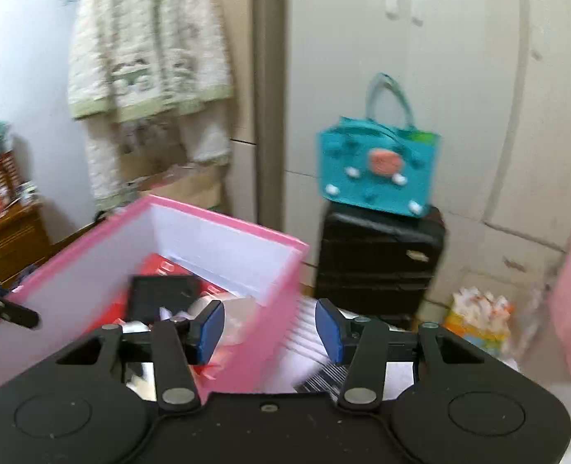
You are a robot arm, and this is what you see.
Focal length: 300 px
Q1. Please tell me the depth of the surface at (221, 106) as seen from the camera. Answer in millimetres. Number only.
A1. 1127

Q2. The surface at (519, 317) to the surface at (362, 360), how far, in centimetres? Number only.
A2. 112.2

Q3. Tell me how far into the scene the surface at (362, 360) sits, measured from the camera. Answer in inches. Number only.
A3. 2.8

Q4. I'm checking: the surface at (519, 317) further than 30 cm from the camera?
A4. yes

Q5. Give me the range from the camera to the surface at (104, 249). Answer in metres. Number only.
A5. 0.302

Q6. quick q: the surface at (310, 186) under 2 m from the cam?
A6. yes

